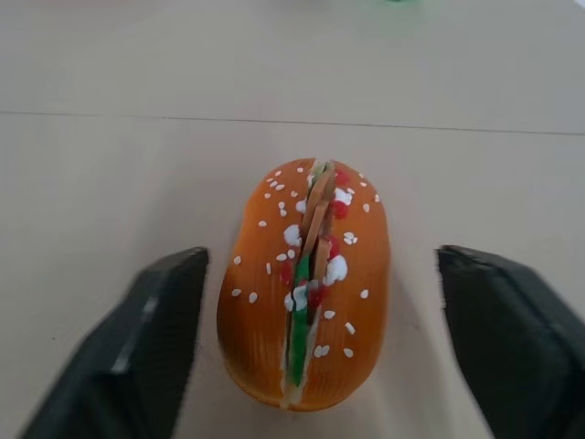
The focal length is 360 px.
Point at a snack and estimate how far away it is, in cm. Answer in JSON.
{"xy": [303, 297], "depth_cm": 8.8}
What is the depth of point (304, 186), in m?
0.11
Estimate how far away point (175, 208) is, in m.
0.14
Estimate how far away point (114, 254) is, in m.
0.13
